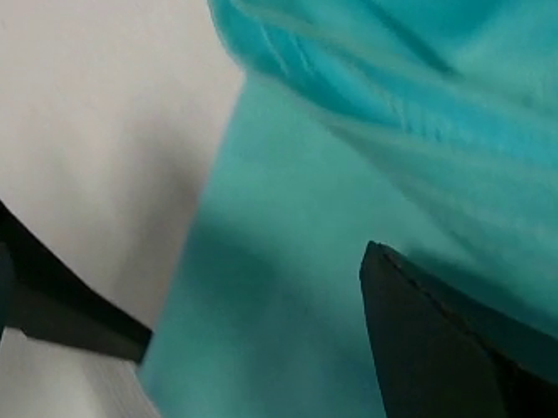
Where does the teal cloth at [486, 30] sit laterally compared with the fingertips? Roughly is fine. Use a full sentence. The lateral offset of the teal cloth at [486, 30] from the gripper fingertips is 7 cm right.
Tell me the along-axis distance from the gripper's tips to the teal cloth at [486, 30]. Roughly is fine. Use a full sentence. The teal cloth at [486, 30] lies ahead of the gripper tips, along the gripper axis, by 4 cm.
